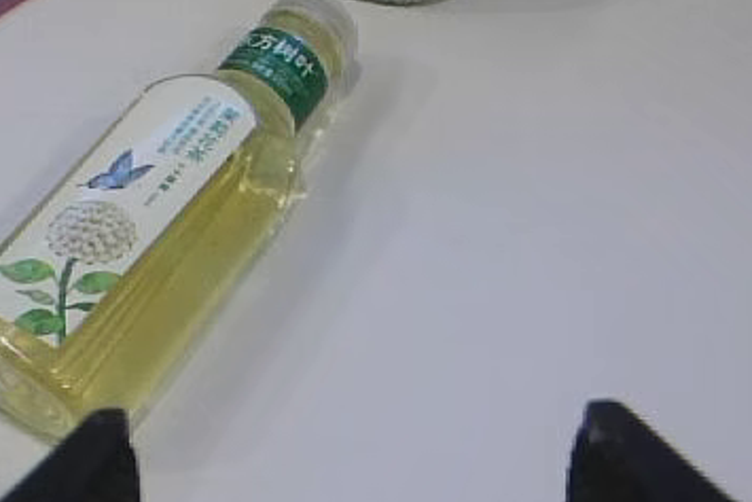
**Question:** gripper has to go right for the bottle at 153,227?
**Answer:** no

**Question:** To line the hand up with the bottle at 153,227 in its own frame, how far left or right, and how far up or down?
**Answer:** Move the gripper 2.3 in to the left and 2.7 in down.

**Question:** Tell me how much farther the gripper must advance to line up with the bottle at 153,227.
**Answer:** 8.2 in in the pointing direction.

